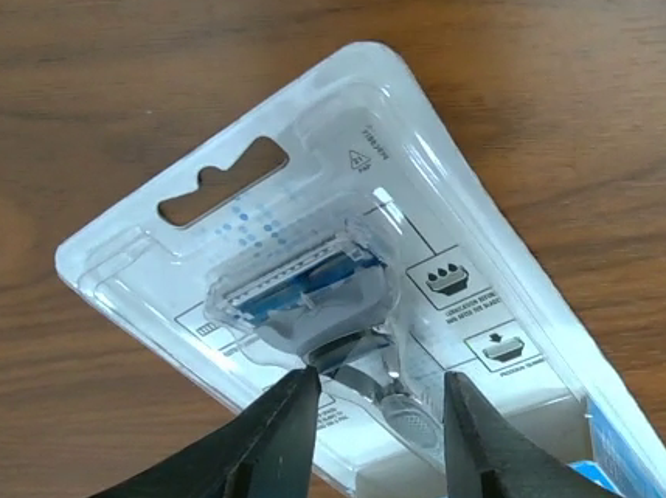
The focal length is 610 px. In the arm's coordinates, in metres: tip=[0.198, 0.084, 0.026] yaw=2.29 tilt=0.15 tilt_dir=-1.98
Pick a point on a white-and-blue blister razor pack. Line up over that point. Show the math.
White-and-blue blister razor pack: pixel (365, 262)
Where the gripper would land: (379, 372)
Offset right in the picture ≈ -0.003 m
Offset up in the picture ≈ 0.028 m
Picture right, in the arm's axes = (cos(yaw), sin(yaw)) = (cos(2.29), sin(2.29)) = (-0.659, 0.752)
Picture up, in the arm's axes = (-sin(yaw), cos(yaw)) = (-0.752, -0.659)
Move = offset right × picture right + offset up × picture up = -0.003 × (-0.659, 0.752) + 0.028 × (-0.752, -0.659) = (-0.019, -0.021) m
Target = tip + move = (0.198, 0.084) + (-0.019, -0.021) = (0.179, 0.063) m
Distance to move = √((-0.019)² + (-0.021)²) = 0.028 m
Lined up before moving (within 0.02 m)? 0.028 ≥ 0.02, so no
